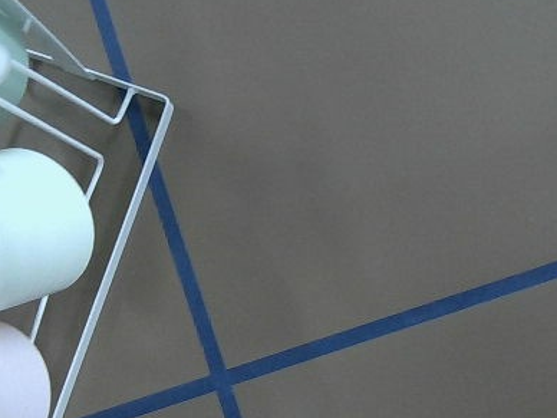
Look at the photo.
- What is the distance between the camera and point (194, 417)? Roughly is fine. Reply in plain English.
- The z-distance from the camera to point (194, 417) is 0.40m.
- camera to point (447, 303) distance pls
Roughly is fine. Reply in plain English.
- In this image, the depth of point (447, 303) is roughly 0.40m.
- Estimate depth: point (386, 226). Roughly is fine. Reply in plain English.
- In camera coordinates, point (386, 226) has a depth of 0.41m.
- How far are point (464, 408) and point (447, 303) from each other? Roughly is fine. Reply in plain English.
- In the real scene, point (464, 408) and point (447, 303) are separated by 0.06m, point to point.
